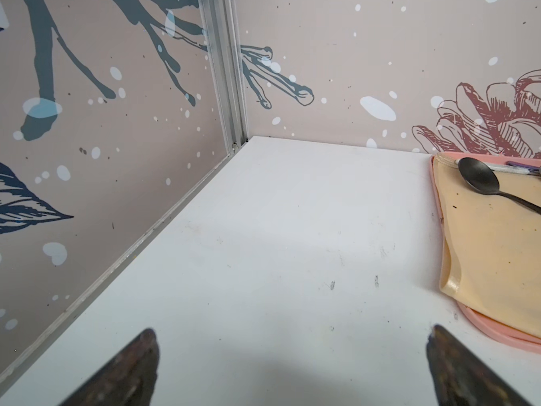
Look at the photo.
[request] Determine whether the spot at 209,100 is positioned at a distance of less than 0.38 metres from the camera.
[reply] no
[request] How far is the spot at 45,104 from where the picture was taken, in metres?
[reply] around 0.261 metres
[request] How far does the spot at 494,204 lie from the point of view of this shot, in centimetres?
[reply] around 29.1 centimetres
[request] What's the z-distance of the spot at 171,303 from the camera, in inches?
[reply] around 9.8 inches
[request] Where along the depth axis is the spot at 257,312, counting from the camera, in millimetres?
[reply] around 232 millimetres
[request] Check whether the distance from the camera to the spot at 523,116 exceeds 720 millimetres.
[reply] no
